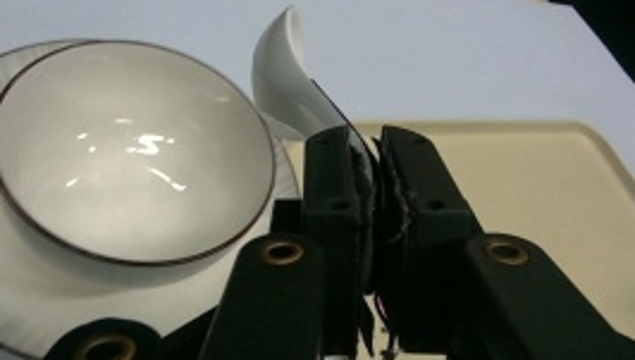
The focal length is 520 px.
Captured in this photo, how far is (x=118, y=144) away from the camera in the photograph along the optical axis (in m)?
0.258

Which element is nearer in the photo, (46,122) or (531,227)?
(46,122)

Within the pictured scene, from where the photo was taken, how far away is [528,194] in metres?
0.436

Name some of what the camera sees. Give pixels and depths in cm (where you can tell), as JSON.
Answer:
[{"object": "white ceramic spoon", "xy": [287, 70]}, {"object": "white bowl", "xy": [132, 149], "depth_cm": 26.2}]

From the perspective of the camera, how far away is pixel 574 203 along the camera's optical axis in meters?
0.458

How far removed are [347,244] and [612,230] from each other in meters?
0.463

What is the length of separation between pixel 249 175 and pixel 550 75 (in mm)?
467

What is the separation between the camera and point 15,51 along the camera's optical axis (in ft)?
0.844

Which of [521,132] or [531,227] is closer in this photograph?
[531,227]

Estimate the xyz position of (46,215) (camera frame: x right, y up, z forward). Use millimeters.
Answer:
(-122, -16, 232)

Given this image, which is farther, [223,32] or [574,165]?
[574,165]

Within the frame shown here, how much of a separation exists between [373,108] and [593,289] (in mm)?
221

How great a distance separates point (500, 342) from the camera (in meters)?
0.062

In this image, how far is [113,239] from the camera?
246 mm

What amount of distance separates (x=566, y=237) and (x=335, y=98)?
8.75 inches

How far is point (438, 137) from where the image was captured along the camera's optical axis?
42.2 centimetres

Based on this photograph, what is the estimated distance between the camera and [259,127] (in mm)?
248

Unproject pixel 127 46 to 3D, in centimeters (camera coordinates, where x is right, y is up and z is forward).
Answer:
(-8.9, 6.2, 23.8)
